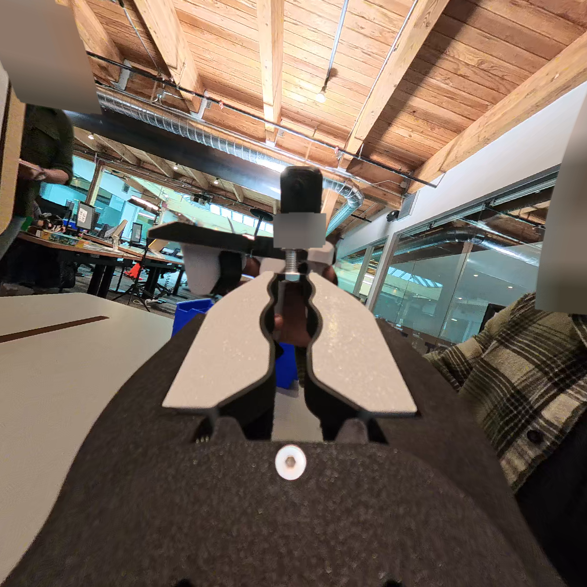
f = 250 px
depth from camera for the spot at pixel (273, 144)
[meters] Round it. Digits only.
3.9
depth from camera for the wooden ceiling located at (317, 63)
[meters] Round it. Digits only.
2.7
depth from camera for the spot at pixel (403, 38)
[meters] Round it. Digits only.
2.0
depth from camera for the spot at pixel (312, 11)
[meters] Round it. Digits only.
2.3
